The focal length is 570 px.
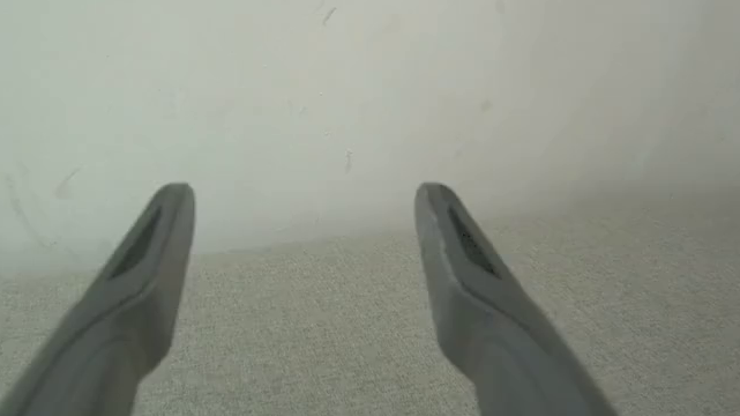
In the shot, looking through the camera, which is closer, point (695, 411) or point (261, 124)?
point (695, 411)

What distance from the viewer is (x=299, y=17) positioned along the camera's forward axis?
399mm

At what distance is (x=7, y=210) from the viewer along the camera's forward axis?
16.05 inches

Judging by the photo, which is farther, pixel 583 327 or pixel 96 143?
pixel 96 143

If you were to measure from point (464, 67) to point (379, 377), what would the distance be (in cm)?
28.6

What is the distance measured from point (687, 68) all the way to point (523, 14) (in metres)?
0.21

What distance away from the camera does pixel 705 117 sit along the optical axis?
0.61 meters

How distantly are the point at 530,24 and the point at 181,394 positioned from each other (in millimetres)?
384

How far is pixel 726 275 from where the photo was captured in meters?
0.38

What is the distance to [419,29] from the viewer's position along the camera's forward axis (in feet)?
1.44

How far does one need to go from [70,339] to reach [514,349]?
2.14 inches

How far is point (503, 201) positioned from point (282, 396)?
1.210 feet

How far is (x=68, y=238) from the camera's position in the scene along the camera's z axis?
0.44 m

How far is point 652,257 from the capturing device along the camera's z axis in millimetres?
390

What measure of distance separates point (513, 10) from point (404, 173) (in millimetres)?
165

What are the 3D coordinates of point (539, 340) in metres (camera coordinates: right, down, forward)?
(0.021, 0.016, 0.075)

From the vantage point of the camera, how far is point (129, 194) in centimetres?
43.4

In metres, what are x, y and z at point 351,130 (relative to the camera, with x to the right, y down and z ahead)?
(-0.015, -0.064, 0.471)

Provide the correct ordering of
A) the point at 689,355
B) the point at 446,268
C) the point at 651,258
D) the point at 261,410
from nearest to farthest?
the point at 446,268
the point at 261,410
the point at 689,355
the point at 651,258

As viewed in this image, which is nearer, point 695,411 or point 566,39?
point 695,411

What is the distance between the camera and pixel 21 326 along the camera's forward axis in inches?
11.43

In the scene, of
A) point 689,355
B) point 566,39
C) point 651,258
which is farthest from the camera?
point 566,39

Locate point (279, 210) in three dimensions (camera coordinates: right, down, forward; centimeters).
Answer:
(-7.7, 0.2, 49.1)
